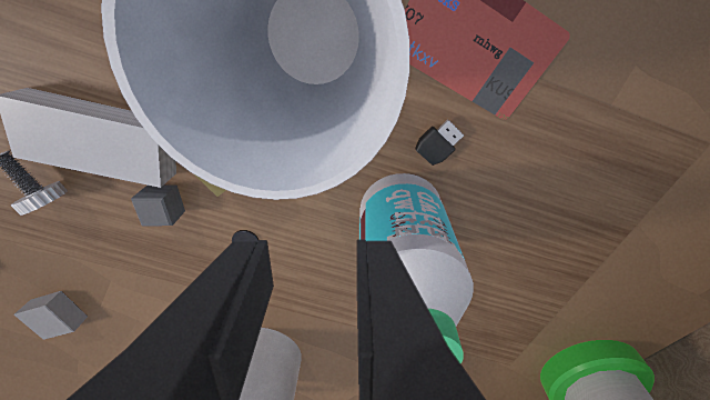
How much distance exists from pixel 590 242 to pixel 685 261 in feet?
0.26

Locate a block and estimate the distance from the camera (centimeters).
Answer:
(82,137), 19.8 centimeters

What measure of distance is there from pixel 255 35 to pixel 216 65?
0.04 m

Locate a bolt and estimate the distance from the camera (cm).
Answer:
[29,186], 21.9 cm

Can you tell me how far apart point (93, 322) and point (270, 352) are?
0.17 m

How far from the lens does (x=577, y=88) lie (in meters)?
0.20

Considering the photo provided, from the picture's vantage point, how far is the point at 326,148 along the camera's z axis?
0.12 m

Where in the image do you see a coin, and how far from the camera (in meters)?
[244, 236], 0.253 meters

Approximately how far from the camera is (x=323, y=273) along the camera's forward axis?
0.893 feet

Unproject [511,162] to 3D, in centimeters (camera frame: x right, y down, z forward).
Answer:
(10.2, -2.4, 22.1)

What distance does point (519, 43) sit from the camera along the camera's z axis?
18.5 centimetres

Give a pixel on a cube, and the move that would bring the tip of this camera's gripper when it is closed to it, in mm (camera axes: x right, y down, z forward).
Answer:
(159,205), offset (-116, -13, 132)

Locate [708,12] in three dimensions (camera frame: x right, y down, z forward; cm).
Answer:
(18.5, -9.8, 17.7)

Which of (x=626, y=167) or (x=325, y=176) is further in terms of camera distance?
(x=626, y=167)

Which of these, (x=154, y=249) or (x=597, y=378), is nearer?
(x=154, y=249)

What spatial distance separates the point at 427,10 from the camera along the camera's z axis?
179 millimetres

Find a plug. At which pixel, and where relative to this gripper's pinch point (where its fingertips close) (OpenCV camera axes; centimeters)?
(438, 142), offset (6.2, -5.1, 12.1)

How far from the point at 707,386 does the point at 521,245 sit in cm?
22.8

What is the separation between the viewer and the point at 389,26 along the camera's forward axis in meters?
0.09

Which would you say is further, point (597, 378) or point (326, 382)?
point (326, 382)

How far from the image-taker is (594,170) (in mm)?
222

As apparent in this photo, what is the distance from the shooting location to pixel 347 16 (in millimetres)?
178

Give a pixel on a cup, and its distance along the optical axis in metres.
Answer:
[263, 86], 0.164 metres
